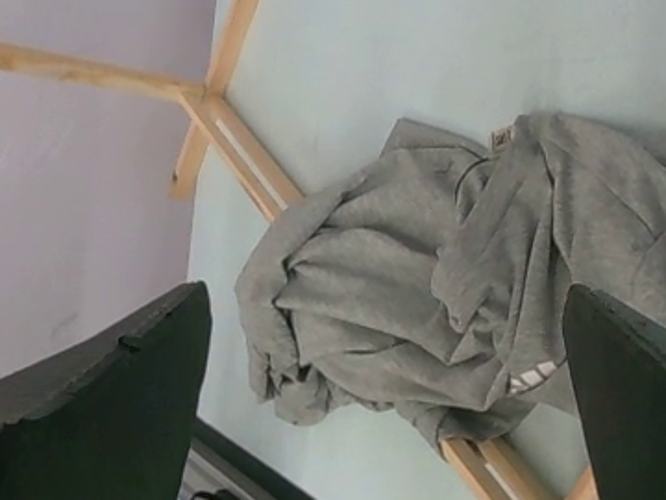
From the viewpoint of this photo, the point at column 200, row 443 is 85.1 cm away.
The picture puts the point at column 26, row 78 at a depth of 81.6 cm.
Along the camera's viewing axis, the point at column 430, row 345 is 46.0 cm out.
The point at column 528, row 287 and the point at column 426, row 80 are 22.2 cm apart.
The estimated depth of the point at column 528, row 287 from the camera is 40.5 cm.
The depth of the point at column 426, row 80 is 56.0 cm.
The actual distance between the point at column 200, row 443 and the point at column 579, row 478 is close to 53.7 cm.
